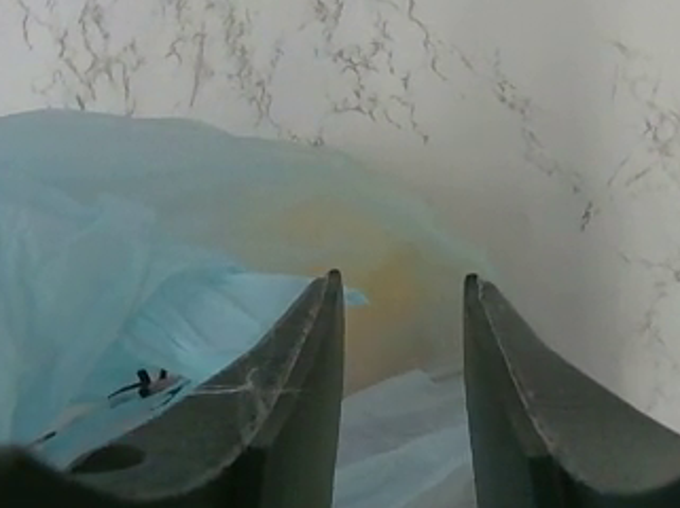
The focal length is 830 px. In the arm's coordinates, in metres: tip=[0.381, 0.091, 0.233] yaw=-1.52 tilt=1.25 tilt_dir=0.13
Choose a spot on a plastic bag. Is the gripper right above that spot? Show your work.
Plastic bag: pixel (56, 267)
Going straight down, the gripper lands at: (526, 421)
Gap right in the image: about -0.074 m
Gap up in the image: about 0.012 m
Image right, in the arm's axes = (cos(yaw), sin(yaw)) = (cos(-1.52), sin(-1.52)) = (0.051, -0.999)
Image up, in the arm's axes = (-sin(yaw), cos(yaw)) = (0.999, 0.051)
Move = gap right * image right + gap up * image up = -0.074 * (0.051, -0.999) + 0.012 * (0.999, 0.051) = (0.008, 0.075) m
Goal = tip + move = (0.381, 0.091) + (0.008, 0.075) = (0.389, 0.166) m
Length of the move = sqrt(0.008^2 + 0.075^2) = 0.075 m
Lined up (within 0.02 m)? 0.075 >= 0.02, so no
